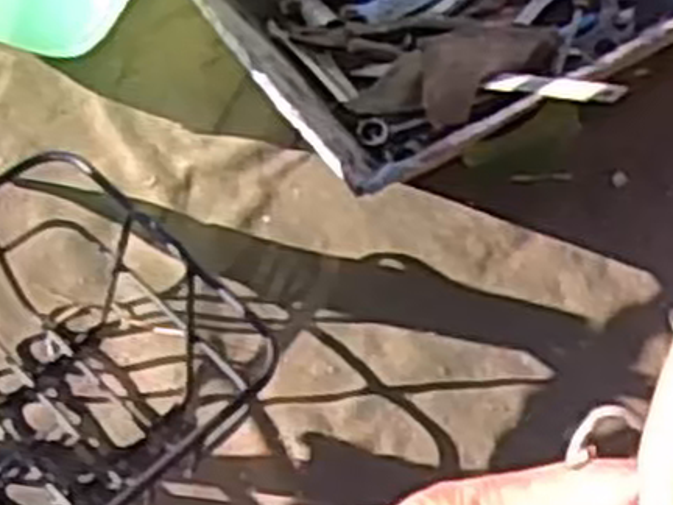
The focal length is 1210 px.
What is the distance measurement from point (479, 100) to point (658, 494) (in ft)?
2.58

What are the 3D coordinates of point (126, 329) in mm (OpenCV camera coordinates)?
(-156, 57, 897)

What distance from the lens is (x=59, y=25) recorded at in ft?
2.93

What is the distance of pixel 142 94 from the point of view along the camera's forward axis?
3.323 ft

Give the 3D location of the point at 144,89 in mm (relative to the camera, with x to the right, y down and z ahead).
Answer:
(-162, -137, 1014)

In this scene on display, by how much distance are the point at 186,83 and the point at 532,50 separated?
28.5 cm

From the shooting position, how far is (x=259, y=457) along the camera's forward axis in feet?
2.81

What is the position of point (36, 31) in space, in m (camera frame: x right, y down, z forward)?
(-0.224, -0.164, 0.900)

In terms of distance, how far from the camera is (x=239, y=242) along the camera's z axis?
3.099ft

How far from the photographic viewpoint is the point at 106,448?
2.815 ft

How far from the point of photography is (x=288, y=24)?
40.43 inches

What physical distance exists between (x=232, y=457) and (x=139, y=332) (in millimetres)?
122

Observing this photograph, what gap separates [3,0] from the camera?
87.1 centimetres

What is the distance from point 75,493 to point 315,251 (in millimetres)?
258

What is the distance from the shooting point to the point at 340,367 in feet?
2.98

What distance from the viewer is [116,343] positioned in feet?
2.93

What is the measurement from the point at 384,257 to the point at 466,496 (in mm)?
693

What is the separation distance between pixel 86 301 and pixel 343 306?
195 millimetres
